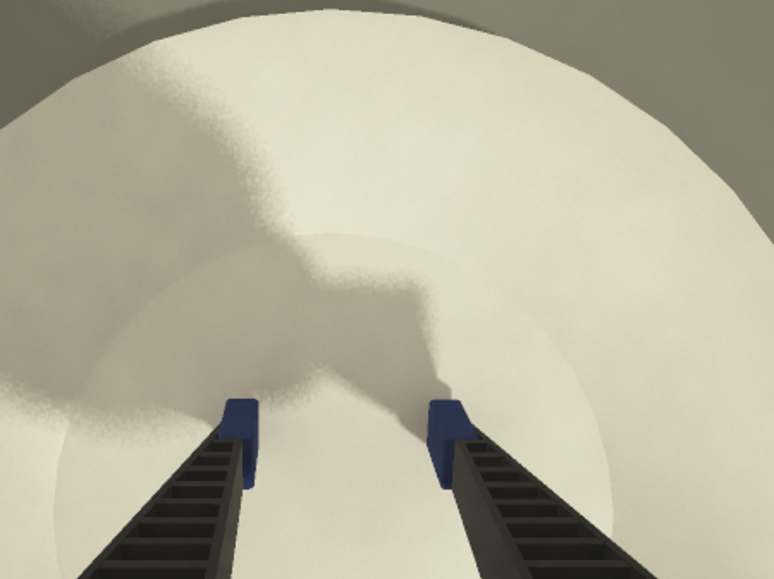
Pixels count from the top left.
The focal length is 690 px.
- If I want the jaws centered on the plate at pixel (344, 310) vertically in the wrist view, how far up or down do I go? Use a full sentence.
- The up/down offset of the plate from the tool axis, in the gripper's own frame, is 0.024 meters up.
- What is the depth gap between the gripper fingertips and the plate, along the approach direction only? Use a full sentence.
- The approach depth from the fingertips to the plate is about 0.010 meters.
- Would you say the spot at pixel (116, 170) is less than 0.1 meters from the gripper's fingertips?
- yes
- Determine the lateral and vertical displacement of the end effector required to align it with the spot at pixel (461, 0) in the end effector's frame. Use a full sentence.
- To aim the arm at the spot at pixel (461, 0), jog it 0.030 meters to the right and 0.094 meters up.
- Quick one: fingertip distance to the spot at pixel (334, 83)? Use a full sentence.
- The gap between the jaw tips and the spot at pixel (334, 83) is about 0.077 meters.
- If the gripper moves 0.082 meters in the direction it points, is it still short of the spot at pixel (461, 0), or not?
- no
